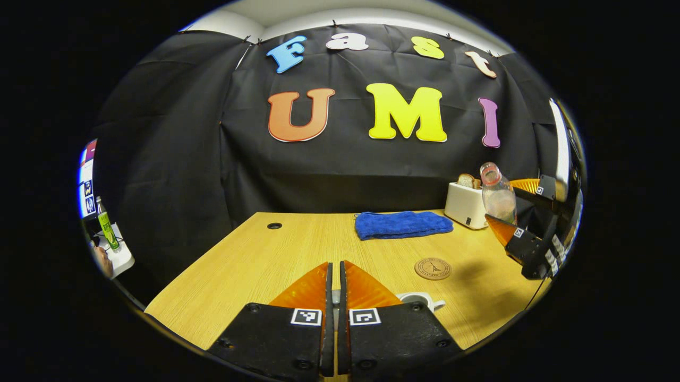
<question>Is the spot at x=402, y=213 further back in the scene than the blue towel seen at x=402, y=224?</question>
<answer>yes</answer>
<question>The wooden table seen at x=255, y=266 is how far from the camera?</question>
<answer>about 321 mm</answer>
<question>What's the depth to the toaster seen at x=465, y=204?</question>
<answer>about 495 mm</answer>
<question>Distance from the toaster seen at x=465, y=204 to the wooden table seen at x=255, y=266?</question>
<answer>about 689 mm</answer>
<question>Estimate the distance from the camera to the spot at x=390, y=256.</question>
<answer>about 383 mm</answer>
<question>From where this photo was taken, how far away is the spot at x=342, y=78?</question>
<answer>about 612 mm</answer>
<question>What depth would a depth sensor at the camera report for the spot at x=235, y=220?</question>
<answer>about 698 mm</answer>
